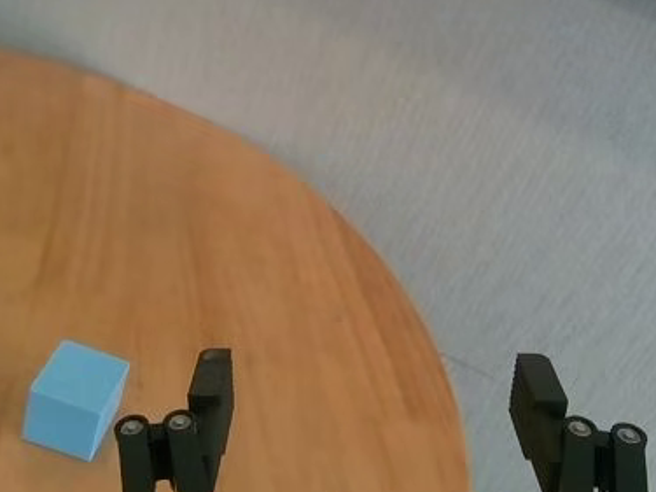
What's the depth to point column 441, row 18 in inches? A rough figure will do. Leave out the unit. 19
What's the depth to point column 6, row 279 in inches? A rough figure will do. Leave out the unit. 14
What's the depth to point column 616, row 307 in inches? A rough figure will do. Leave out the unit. 22
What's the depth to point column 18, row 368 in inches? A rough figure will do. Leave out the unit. 12
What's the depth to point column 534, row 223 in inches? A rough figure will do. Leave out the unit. 21
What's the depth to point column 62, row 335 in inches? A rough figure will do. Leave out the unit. 13
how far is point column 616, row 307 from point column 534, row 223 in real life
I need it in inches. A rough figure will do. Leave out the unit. 4
